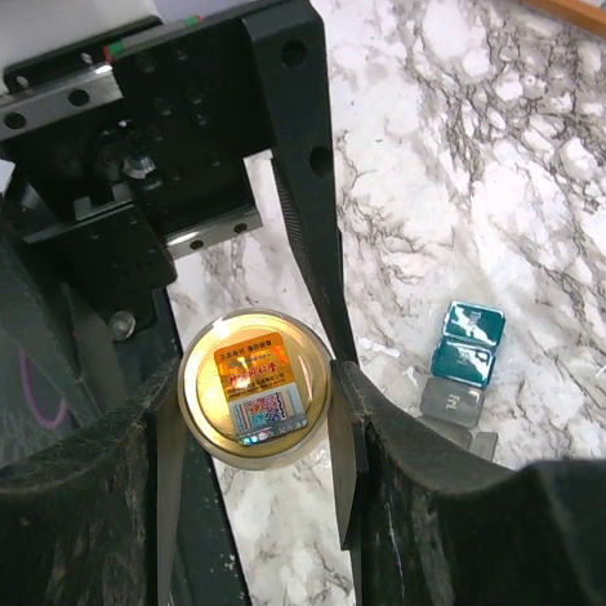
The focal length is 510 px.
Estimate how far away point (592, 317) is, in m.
0.353
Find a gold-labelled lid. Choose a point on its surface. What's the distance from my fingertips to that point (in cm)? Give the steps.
Where the fingertips would meet: pixel (260, 369), depth ≈ 14.9 cm
Gold-labelled lid: pixel (253, 395), depth ≈ 12.6 cm
Forward = object depth - fingertip depth = 12.6 - 14.9 = -2.3 cm
Right of the fingertips ≈ -0.1 cm
Down from the fingertips ≈ 0.4 cm
Distance = √(forward² + right² + down²) = √((-2.3)² + (-0.1)² + 0.4²) = 2.3 cm
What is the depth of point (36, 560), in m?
0.056
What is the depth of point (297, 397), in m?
0.126
